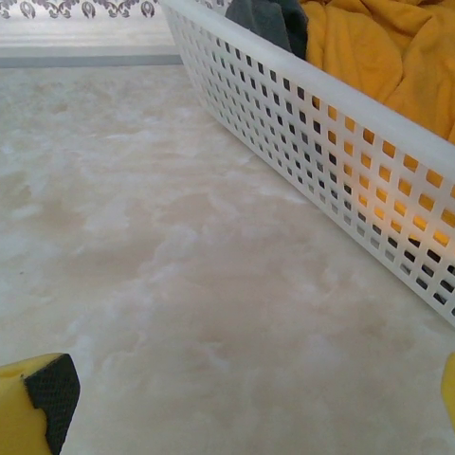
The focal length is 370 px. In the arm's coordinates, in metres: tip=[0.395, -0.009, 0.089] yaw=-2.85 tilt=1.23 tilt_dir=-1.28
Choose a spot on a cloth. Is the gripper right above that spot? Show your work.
Cloth: pixel (279, 21)
Going straight down, the gripper lands: below the image
Offset right in the image ≈ 0.012 m
Offset up in the image ≈ 0.193 m
Image right, in the arm's axes = (cos(yaw), sin(yaw)) = (cos(-2.85), sin(-2.85)) = (-0.958, -0.287)
Image up, in the arm's axes = (-sin(yaw), cos(yaw)) = (0.287, -0.958)
Move = offset right · image right + offset up · image up = 0.012 · (-0.958, -0.287) + 0.193 · (0.287, -0.958) = (0.044, -0.188) m
Target = tip + move = (0.395, -0.009) + (0.044, -0.188) = (0.439, -0.197) m
Distance to move = √(0.044² + (-0.188)²) = 0.193 m
Lined up (within 0.02 m)? 0.193 ≥ 0.02, so no
